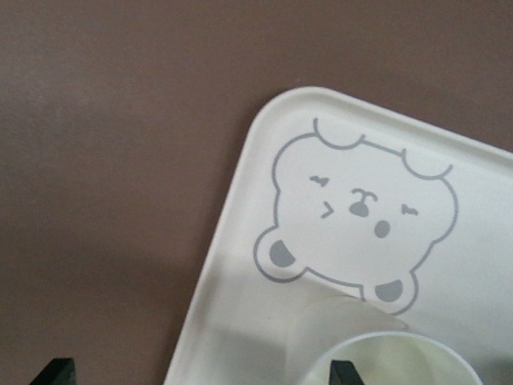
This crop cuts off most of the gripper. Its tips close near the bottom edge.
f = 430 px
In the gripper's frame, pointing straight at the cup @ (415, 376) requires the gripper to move down.
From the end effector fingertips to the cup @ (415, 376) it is 4.7 in.
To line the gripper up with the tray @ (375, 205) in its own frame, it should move 3.5 in right and 2.5 in up.
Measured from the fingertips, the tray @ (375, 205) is 5.2 in away.
